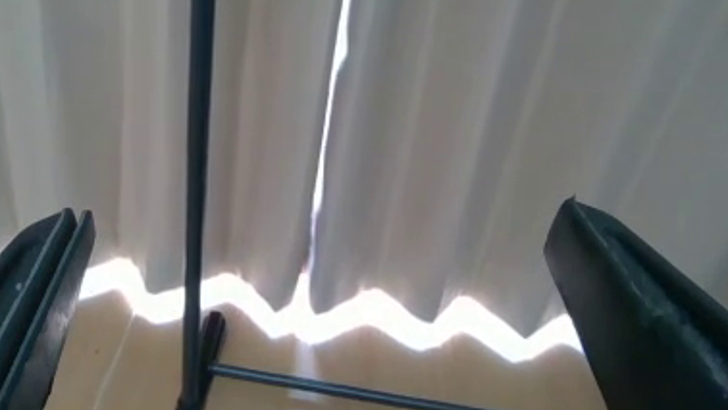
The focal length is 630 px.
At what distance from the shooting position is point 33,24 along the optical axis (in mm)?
828

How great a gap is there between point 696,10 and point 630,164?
210 millimetres

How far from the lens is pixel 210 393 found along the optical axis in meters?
0.92

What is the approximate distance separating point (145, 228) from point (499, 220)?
0.58 m

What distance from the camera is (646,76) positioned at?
867mm

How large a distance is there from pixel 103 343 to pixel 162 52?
46.4cm

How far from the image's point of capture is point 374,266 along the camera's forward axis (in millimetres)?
1052

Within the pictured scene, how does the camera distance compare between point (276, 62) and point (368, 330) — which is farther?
point (368, 330)

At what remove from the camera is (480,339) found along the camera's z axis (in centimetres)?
110.4

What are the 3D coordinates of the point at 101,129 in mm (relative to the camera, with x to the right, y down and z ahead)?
(-407, -118, 924)

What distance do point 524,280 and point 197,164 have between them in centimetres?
59.8

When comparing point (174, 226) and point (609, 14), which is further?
point (174, 226)

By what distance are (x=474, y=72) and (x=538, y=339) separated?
497mm

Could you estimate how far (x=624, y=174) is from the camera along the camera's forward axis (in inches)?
37.19

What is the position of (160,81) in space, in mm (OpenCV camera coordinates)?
(-292, -177, 871)

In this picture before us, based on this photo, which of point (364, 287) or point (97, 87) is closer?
point (97, 87)

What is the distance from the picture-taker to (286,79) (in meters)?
0.87

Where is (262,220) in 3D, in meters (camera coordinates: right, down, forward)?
(-0.168, 0.025, 1.002)

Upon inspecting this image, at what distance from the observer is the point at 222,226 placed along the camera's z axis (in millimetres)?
998

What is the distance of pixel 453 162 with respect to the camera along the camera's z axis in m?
0.94

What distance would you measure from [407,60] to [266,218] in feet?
1.08
